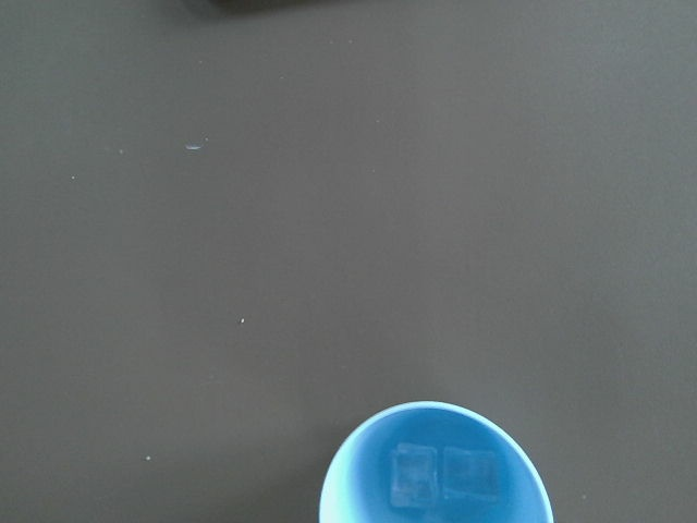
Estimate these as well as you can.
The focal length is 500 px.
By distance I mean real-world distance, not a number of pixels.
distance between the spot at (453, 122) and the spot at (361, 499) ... 19.3 cm
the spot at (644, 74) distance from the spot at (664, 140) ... 3.6 cm
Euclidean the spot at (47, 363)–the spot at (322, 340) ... 17.7 cm
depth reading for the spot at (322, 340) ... 27.0 cm
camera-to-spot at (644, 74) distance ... 25.4 cm
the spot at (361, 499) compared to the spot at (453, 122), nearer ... the spot at (361, 499)
